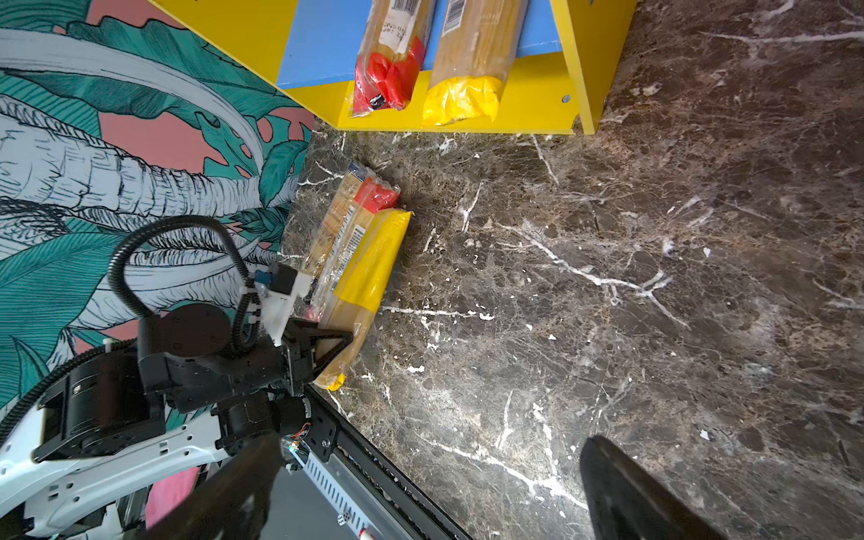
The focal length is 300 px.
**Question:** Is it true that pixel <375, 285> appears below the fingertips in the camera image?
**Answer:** no

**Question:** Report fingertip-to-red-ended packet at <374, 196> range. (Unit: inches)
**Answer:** 17.2

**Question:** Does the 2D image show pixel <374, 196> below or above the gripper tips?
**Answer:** above

